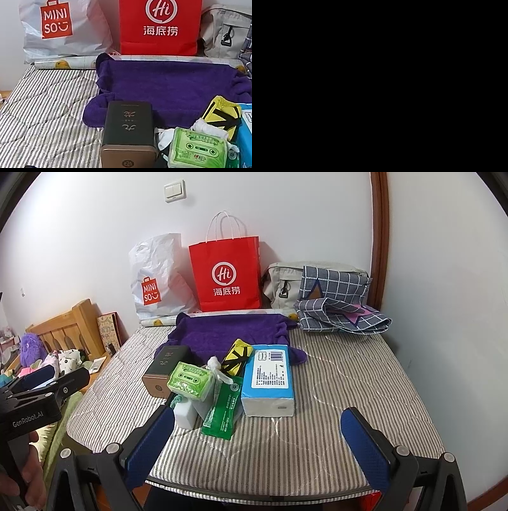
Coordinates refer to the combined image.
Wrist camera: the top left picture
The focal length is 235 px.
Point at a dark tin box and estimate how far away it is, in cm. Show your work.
Location: (127, 138)
Endpoints: (102, 138), (154, 140)
Apparent size = sqrt((154 - 102)**2 + (140 - 138)**2) = 52 px
Real size ~ 7.7 cm
Depth = focal length * real size / apparent size = 235 * 7.7 / 52 = 34.8 cm
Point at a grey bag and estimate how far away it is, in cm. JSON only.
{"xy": [222, 30], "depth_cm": 65.1}
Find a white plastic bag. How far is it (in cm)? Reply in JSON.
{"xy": [62, 7], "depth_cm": 53.6}
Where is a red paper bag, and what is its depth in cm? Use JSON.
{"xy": [160, 9], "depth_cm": 60.0}
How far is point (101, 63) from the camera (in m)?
0.584
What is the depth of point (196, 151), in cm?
29.3
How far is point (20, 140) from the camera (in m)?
0.412
